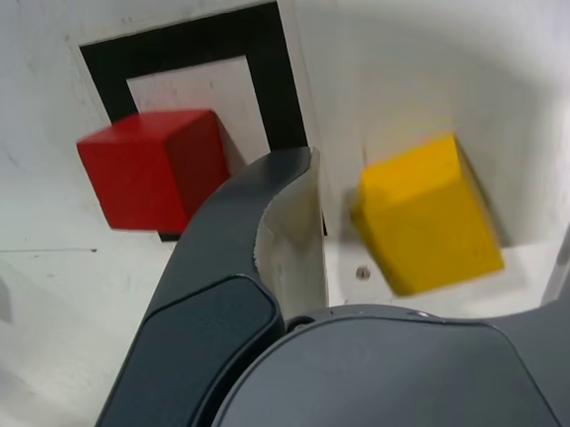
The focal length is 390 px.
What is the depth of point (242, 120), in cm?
17.3
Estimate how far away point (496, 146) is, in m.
0.151
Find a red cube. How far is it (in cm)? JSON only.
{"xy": [152, 169], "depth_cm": 14.6}
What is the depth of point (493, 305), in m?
0.184
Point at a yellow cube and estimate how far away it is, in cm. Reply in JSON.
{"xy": [430, 214], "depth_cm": 13.5}
